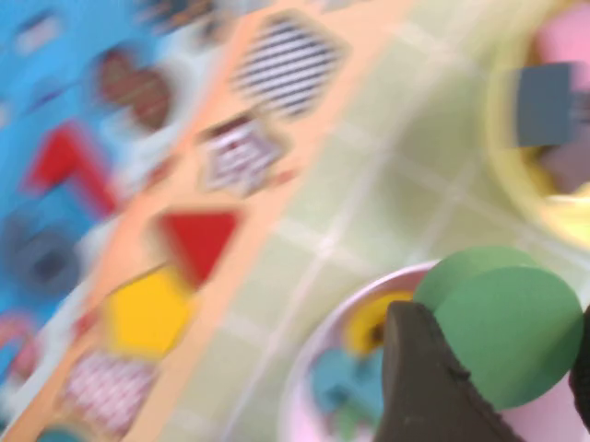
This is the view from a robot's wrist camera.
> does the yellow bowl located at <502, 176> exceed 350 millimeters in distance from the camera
no
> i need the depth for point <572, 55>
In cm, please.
Point <572, 55> sits about 22.9 centimeters away.
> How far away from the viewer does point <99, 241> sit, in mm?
Looks like 244 millimeters.
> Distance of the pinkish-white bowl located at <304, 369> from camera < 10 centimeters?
no
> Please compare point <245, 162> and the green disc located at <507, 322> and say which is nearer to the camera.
That would be the green disc located at <507, 322>.
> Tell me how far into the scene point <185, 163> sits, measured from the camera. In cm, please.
24.2 centimeters from the camera.
